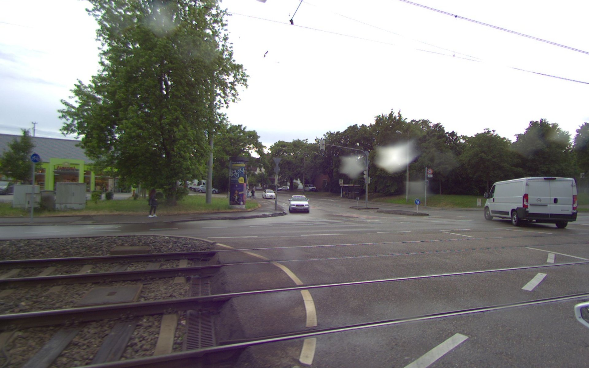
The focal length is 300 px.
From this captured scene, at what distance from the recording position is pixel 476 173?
36.7 m

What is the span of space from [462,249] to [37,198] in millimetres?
20568

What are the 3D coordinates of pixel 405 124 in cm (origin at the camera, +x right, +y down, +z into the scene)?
(2112, -1150, 5889)

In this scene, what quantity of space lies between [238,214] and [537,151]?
3638cm

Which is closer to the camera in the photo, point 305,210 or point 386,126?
point 305,210

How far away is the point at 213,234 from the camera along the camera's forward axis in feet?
30.9

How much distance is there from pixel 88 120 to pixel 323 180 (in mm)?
57932

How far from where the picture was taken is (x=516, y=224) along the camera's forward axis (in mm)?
13905

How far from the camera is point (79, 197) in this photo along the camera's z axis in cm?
1792

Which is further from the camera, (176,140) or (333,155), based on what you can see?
(333,155)

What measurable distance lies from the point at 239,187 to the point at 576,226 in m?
19.9

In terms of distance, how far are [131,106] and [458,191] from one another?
44048mm

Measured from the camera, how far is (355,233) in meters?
10.4

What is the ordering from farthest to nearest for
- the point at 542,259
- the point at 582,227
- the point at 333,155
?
the point at 333,155 → the point at 582,227 → the point at 542,259

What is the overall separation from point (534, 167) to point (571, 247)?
3502 centimetres

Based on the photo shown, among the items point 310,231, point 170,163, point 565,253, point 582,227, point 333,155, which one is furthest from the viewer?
point 333,155

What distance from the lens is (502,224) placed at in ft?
45.7

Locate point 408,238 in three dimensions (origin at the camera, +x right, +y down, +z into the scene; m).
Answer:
(3.52, 1.58, 9.49)

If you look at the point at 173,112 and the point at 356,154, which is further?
the point at 356,154

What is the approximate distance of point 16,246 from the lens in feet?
22.8

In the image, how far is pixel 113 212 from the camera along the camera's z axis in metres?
16.5

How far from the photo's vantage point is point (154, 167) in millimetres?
18651

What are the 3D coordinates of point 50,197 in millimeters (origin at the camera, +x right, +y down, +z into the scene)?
(-13938, 593, 17073)
